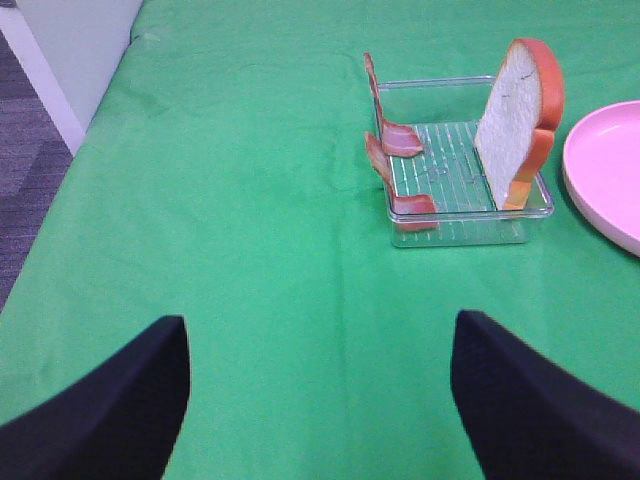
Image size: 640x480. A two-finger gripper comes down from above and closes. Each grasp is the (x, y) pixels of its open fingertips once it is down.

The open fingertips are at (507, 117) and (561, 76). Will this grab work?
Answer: Yes

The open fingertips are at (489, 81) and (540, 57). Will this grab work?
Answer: Yes

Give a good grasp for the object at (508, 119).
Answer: [[342, 169], [409, 164]]

